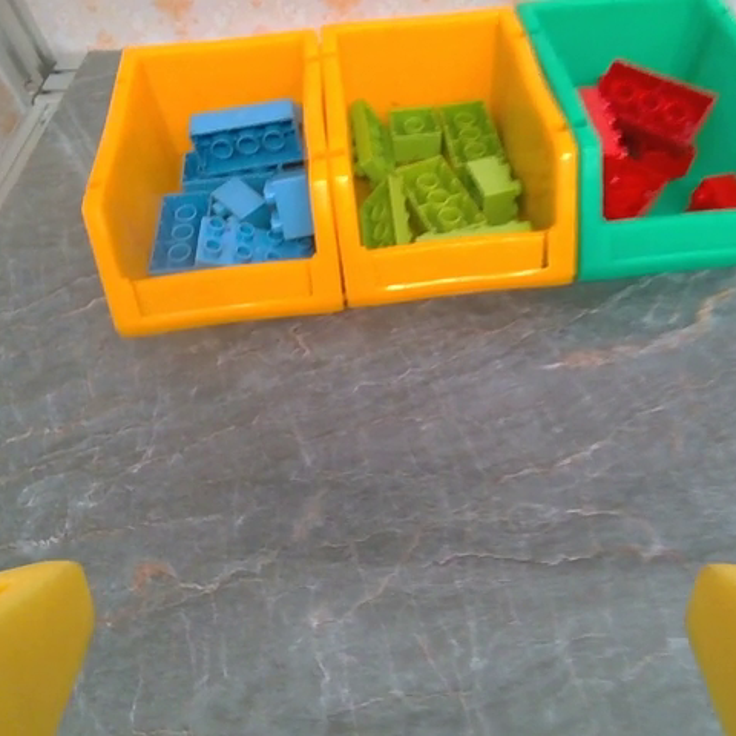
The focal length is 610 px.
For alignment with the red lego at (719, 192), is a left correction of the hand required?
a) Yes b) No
b) No
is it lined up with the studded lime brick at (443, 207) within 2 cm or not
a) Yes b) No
b) No
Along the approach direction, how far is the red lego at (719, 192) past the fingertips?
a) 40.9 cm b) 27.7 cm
b) 27.7 cm
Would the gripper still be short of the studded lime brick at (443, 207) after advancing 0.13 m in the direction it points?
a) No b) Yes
b) Yes
